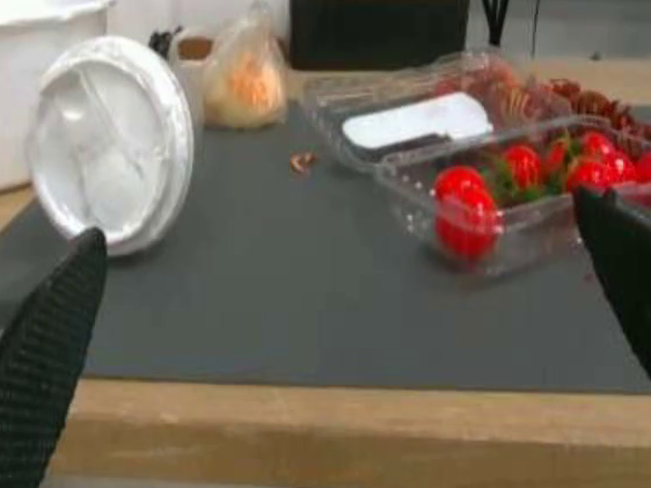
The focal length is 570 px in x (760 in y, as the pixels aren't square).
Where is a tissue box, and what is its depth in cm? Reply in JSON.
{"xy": [342, 28], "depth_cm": 72.6}
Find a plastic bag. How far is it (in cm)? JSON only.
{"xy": [244, 71], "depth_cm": 49.7}
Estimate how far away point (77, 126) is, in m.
0.29
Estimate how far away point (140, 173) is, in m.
0.29
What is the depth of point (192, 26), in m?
0.81
